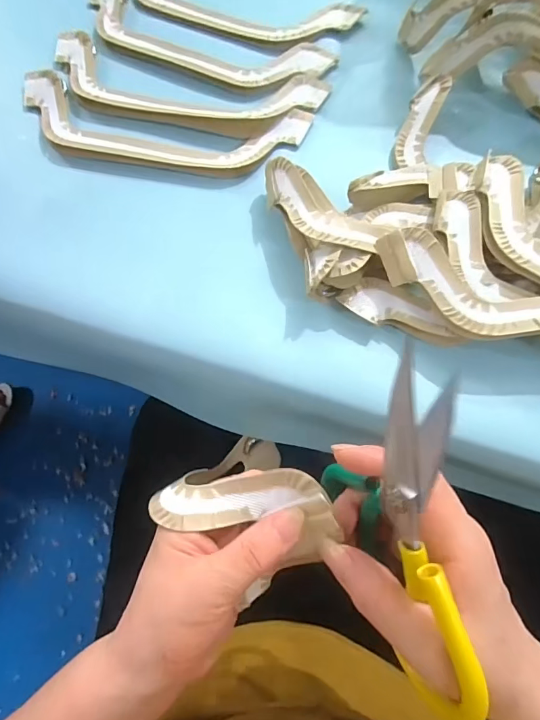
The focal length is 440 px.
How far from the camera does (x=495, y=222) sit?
31.2cm

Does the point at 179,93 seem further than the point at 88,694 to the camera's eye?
Yes

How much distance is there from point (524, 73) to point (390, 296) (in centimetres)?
24.5

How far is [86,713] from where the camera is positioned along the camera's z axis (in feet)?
0.688

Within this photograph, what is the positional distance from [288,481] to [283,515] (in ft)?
0.055

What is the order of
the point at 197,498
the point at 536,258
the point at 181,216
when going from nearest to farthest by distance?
1. the point at 197,498
2. the point at 536,258
3. the point at 181,216

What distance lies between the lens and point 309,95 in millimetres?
405

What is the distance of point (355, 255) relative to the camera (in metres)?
0.321

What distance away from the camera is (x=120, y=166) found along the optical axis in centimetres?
39.4

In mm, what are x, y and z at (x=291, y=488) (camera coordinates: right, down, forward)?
(11, 64, 219)

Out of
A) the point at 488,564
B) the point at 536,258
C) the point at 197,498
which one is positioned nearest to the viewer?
the point at 488,564

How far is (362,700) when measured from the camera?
31.2 cm

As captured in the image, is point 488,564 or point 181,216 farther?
point 181,216

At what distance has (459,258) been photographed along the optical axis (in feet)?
1.044

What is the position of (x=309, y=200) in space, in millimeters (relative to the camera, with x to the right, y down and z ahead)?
(30, -121, 332)

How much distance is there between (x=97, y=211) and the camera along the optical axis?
0.385 metres

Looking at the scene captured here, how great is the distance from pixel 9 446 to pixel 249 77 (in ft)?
3.186

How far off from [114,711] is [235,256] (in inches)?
11.79

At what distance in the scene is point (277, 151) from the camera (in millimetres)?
388

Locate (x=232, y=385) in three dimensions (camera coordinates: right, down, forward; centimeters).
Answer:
(-3.0, 2.0, 35.0)

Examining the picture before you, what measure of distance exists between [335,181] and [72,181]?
0.233 meters
